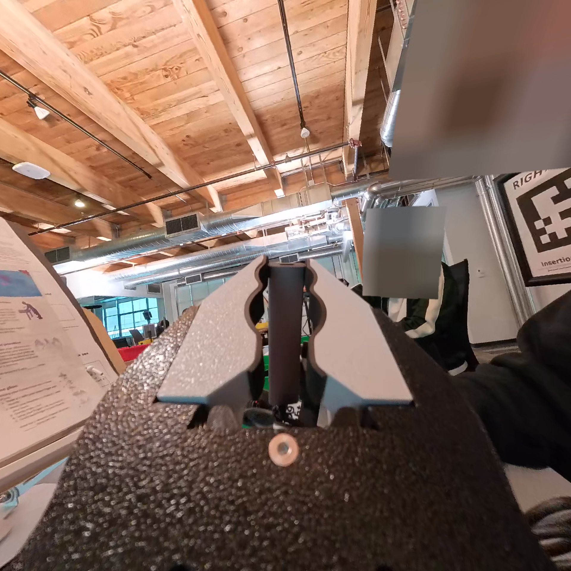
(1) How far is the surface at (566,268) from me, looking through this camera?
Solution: Approximately 0.54 m.
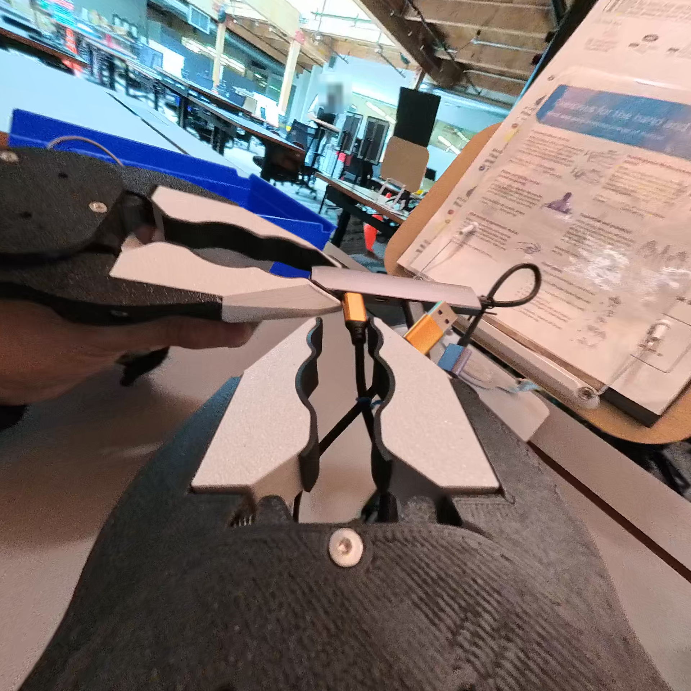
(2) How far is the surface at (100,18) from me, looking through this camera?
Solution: Approximately 4.19 m.
